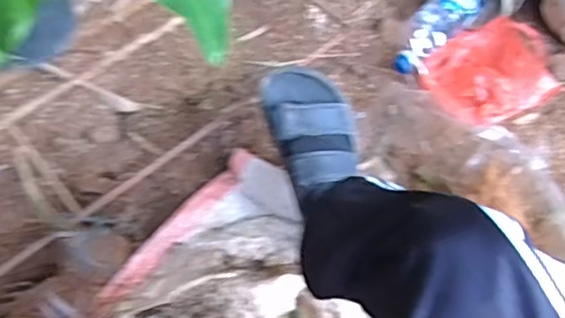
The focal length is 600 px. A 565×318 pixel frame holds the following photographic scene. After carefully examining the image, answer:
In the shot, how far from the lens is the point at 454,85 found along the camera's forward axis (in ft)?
3.282

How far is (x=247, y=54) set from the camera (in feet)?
3.786

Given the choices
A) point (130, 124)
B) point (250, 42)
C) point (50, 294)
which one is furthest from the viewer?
point (250, 42)

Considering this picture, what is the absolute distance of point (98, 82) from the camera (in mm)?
1120

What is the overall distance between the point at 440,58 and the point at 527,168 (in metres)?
0.287

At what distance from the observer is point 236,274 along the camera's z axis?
867 mm

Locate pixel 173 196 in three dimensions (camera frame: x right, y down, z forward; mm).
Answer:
(-155, 57, 964)

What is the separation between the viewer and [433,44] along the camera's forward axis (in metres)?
1.011

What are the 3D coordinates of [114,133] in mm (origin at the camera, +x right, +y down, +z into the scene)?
(-258, -41, 1044)

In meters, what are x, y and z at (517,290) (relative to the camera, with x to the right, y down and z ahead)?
(0.133, 0.074, 0.321)

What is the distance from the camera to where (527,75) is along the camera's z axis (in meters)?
0.973

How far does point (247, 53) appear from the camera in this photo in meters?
1.154

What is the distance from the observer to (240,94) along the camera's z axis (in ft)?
3.557

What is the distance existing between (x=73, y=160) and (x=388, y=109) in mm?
519

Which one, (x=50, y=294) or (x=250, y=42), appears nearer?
(x=50, y=294)

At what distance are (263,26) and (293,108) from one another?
0.424 m

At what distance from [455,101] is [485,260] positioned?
674mm

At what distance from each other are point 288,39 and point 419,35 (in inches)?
9.88

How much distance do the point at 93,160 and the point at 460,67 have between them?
2.047ft

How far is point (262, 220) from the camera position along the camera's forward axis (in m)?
0.902

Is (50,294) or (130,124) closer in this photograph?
(50,294)

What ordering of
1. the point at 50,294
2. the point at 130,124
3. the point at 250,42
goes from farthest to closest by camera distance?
the point at 250,42, the point at 130,124, the point at 50,294
